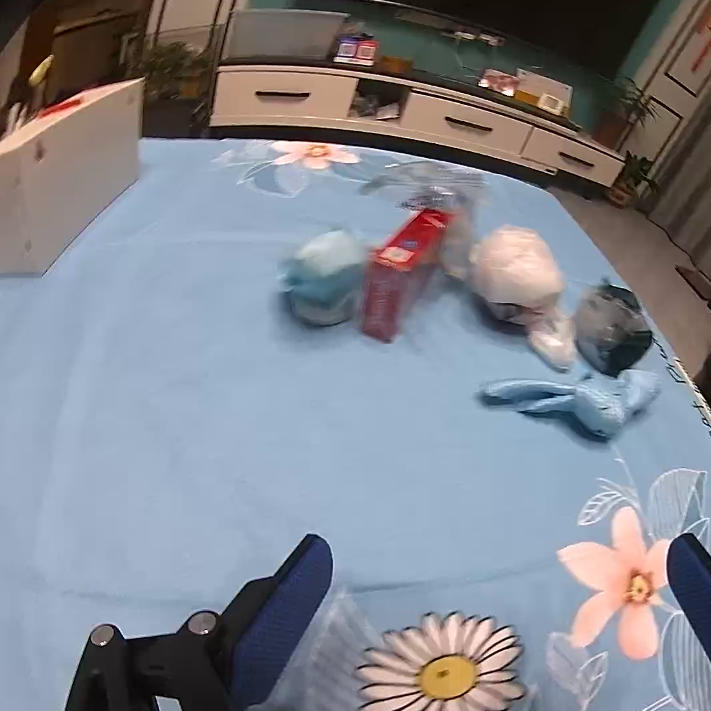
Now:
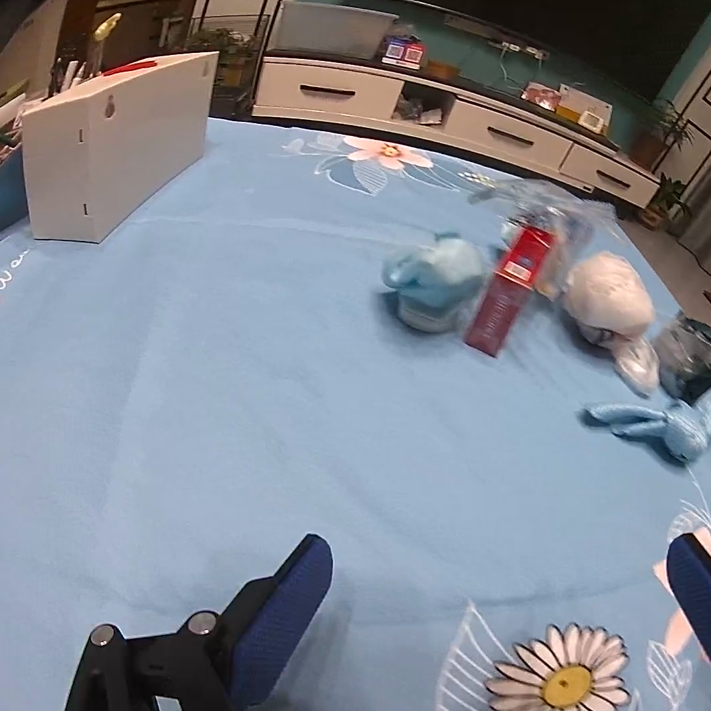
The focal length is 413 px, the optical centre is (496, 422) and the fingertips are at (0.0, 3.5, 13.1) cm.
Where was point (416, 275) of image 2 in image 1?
[294, 271]
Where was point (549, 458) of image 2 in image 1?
[438, 442]
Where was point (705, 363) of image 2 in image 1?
[627, 330]
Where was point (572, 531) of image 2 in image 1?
[459, 516]
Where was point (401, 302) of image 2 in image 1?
[294, 299]
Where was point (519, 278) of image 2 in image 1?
[395, 261]
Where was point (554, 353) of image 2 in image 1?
[458, 334]
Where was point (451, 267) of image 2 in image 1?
[325, 260]
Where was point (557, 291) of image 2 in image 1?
[465, 271]
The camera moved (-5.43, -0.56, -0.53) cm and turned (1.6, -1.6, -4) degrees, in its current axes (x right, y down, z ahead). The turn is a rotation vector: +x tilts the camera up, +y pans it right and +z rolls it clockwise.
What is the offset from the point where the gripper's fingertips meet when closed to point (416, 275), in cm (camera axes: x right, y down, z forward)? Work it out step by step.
Match in image 1: (294, 271)
Lens distortion: too large to triangulate
Depth by eye ≈ 20.1 cm
Right of the camera ≈ -4.1 cm
Down from the camera ≈ -7.6 cm
Offset = (right, down, depth) − fingertips = (-4.1, -7.6, 20.1) − (0.0, 3.5, 13.1) = (-4.1, -11.1, 7.0) cm
Would closing now pinch that exact spot? no
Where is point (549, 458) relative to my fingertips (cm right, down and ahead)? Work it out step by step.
Match in image 1: (438, 442)
Lens distortion: small
Corrected for the turn = (438, 442) rotated by (-1.6, 1.6, 4) degrees = (448, 450)
Shift in x = 448 − 549 = -101 px
Pixels from centre = 448 − 496 = -48 px
Depth = (focal length × move right − pixels from centre × move ahead) ÷ shift = (413 × (-5.43) − (-48) × (-0.53)) ÷ (-101) = (-2242.59 − 25.44) ÷ (-101) = -2268.03 ÷ (-101) = 22.5 cm
Right of the camera = (x − centre x) × depth ÷ focal length = (549 − 496) × 22.5 ÷ 413 = 2.9 cm
Down from the camera = (y − centre y) × depth ÷ focal length = (458 − 422) × 22.5 ÷ 413 = 2.0 cm
Offset = (right, down, depth) − fingertips = (2.9, 2.0, 22.5) − (0.0, 3.5, 13.1) = (2.9, -1.5, 9.4) cm
Would closing now pinch that exact spot? no
